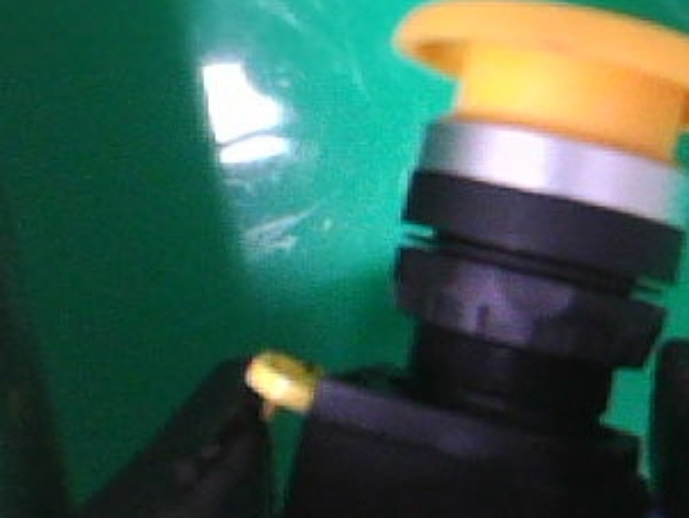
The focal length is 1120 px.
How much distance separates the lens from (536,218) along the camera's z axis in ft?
0.32

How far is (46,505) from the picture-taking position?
10.6 cm

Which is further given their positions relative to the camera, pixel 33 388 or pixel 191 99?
pixel 191 99

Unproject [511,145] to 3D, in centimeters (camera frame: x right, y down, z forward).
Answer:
(1.5, -1.0, 9.9)

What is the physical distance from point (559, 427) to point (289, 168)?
71 millimetres

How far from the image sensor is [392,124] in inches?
6.18

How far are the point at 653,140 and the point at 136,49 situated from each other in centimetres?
8.0

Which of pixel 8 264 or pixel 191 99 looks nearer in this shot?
pixel 8 264

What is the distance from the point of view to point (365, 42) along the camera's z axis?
15.5 centimetres

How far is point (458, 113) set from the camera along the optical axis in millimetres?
108

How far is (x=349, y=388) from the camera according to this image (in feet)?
0.34

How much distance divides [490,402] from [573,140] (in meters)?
0.02

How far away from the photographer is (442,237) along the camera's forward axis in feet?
0.34

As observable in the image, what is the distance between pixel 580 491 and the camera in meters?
0.09

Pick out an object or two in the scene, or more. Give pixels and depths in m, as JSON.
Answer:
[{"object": "button", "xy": [573, 88], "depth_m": 0.101}]

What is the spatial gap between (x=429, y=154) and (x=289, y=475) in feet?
0.11

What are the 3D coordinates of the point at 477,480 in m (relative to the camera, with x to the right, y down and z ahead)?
(0.011, 0.018, 0.094)

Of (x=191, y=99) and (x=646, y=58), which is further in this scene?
(x=191, y=99)
